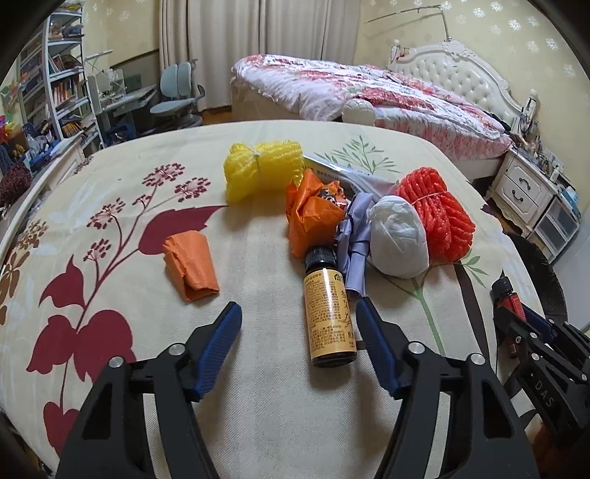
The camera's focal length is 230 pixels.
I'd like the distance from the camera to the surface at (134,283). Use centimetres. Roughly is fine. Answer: 13 centimetres.
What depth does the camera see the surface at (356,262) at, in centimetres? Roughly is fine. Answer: 14 centimetres.
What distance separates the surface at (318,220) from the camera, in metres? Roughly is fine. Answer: 0.13 metres.
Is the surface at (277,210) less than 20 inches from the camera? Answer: Yes.
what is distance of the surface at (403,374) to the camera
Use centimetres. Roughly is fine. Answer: 6 centimetres.
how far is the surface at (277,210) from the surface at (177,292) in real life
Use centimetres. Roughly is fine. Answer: 10 centimetres.
